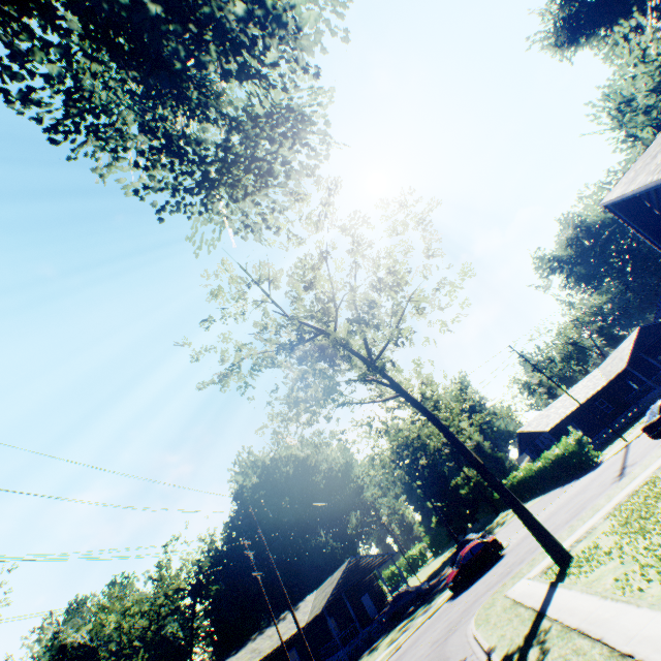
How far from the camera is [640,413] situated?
38531mm

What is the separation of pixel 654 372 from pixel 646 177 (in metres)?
50.3

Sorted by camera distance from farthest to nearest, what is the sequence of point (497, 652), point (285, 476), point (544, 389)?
point (544, 389) > point (285, 476) > point (497, 652)

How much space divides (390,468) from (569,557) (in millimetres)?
34254

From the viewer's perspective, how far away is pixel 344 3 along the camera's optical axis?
17.5 m

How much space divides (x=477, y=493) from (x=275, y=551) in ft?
118

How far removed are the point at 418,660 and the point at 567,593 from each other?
31.6 ft

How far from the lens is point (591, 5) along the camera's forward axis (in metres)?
18.1

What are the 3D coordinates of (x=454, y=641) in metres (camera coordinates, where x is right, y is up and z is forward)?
(5.42, -13.57, 14.40)

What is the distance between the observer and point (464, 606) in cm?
1848

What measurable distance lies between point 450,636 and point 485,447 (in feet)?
212

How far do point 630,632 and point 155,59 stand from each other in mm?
22900

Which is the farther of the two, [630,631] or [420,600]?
[420,600]

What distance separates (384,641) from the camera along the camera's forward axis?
2667cm

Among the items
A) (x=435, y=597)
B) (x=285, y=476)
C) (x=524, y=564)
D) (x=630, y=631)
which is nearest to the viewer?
(x=630, y=631)

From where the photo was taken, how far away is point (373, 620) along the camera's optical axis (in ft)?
116

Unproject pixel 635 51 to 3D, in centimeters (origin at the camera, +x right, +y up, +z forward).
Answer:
(1455, 1332, 1576)

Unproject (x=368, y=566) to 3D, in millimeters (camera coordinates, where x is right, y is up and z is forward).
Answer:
(4160, -26041, 36469)

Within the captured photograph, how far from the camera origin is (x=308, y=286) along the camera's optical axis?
55.0ft

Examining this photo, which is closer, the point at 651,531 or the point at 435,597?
the point at 651,531

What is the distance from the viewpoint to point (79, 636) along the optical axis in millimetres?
51812

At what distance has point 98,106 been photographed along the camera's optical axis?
14.6 meters

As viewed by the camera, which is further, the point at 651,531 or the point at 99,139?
the point at 99,139
